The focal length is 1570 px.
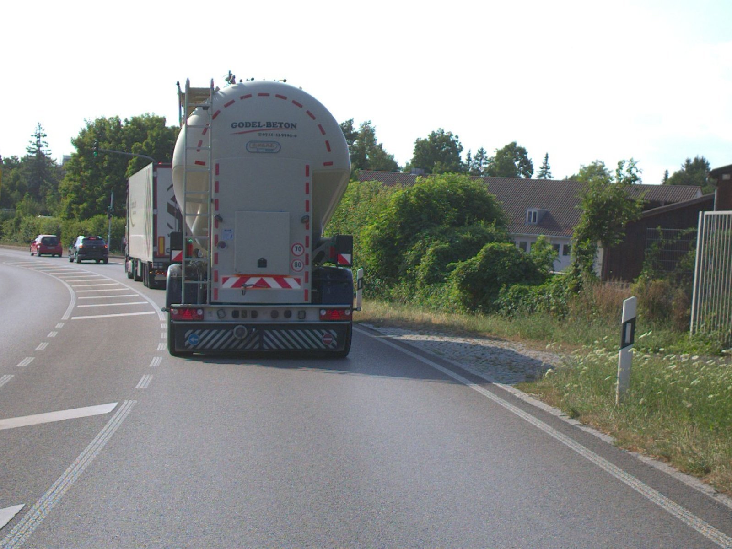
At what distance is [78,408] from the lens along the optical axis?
14.6 meters

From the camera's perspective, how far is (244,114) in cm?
2109

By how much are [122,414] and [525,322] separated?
15.2 m

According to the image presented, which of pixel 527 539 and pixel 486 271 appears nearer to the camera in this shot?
pixel 527 539

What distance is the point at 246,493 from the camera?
981 centimetres

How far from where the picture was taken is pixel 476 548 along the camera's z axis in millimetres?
8071

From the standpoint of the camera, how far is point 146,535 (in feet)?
27.3

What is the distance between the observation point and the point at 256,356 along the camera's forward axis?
21482 mm

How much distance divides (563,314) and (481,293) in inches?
141

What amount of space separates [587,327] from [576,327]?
604 mm

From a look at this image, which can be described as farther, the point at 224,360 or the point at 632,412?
the point at 224,360

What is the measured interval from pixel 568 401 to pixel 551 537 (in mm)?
7192

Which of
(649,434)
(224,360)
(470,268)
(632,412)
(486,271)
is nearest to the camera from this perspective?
(649,434)

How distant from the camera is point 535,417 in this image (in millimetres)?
14399

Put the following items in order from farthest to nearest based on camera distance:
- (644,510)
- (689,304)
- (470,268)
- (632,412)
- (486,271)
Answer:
(470,268) → (486,271) → (689,304) → (632,412) → (644,510)

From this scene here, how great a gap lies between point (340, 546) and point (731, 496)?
303cm

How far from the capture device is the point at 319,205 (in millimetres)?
21045

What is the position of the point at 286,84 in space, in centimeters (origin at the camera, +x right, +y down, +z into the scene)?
(-109, -257, 2132)

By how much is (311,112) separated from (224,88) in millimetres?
1230

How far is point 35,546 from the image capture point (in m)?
7.97

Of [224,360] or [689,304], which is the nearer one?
[224,360]

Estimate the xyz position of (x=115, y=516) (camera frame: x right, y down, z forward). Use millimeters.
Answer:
(-1414, 1362, 8870)

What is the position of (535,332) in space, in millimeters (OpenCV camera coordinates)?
(3076, 1042, 28371)
